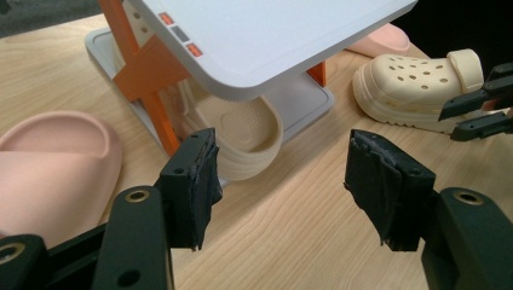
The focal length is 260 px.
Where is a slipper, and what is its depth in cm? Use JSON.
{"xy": [404, 86], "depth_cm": 35.3}
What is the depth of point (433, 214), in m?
0.071
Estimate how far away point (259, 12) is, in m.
0.170
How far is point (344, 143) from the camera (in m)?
0.359
